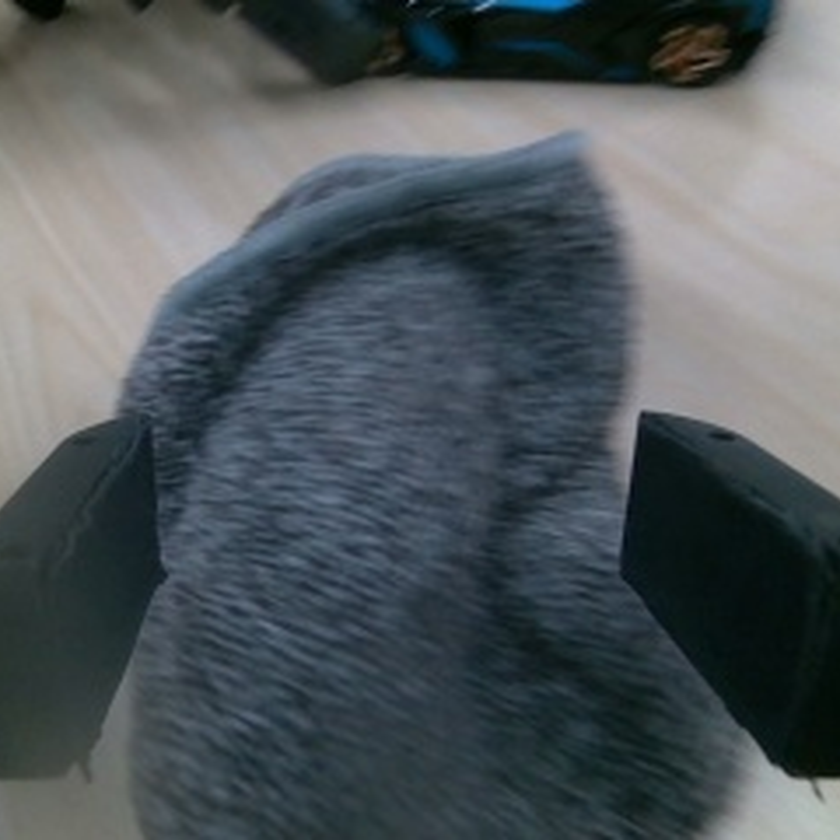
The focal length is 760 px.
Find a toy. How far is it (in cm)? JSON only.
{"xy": [677, 43], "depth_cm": 20.6}
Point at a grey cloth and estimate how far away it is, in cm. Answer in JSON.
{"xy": [414, 677], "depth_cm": 12.4}
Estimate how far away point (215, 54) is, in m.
0.258
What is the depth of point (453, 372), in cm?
16.9
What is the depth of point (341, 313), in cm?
17.8
